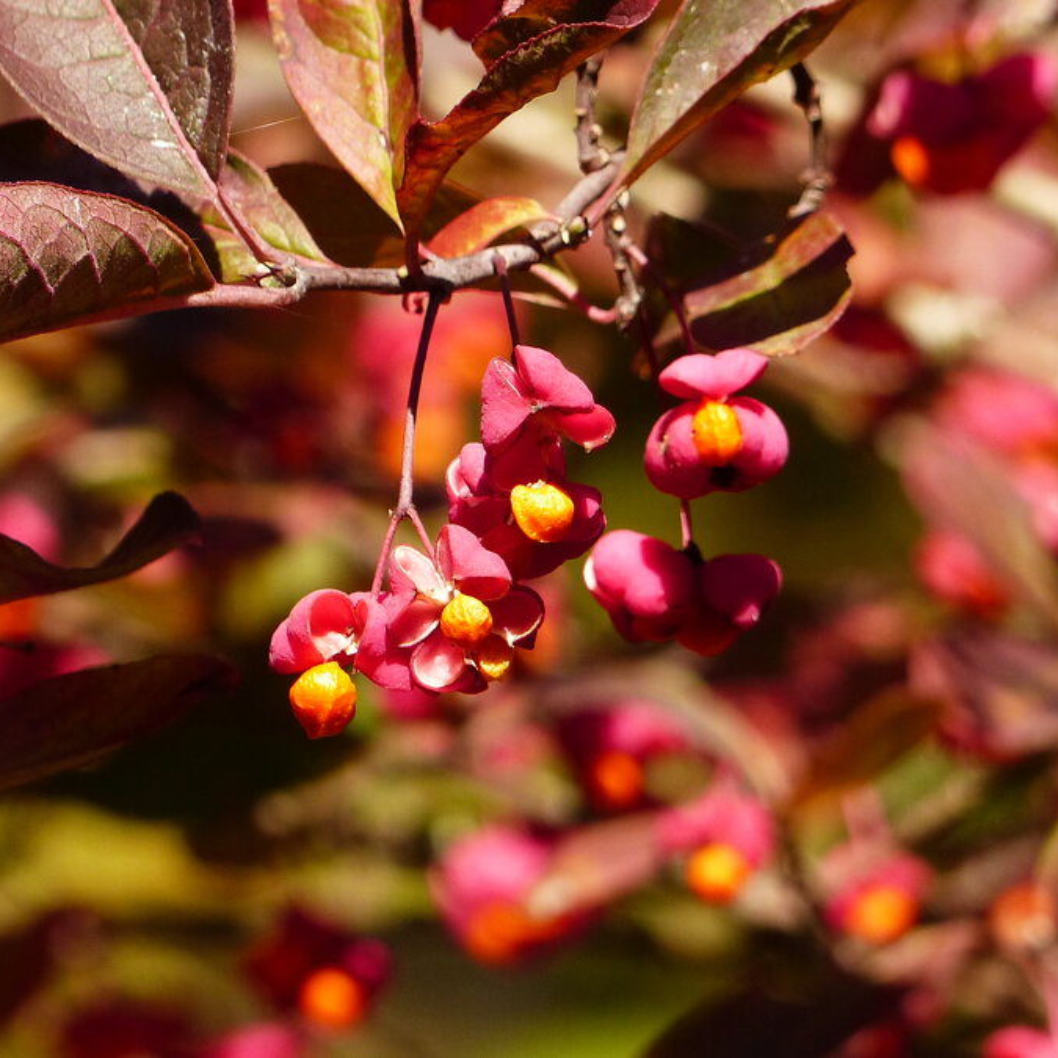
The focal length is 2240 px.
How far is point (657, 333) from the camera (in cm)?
14.4
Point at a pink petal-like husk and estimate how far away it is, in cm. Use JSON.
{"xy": [641, 577], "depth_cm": 14.2}
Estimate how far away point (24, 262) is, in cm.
11.9
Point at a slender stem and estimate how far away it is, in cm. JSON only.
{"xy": [406, 452], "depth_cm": 13.1}
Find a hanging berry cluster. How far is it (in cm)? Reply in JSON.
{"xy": [541, 533], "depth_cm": 12.9}
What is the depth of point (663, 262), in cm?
14.5
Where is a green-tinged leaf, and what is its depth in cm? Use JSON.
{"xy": [18, 746], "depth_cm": 14.6}
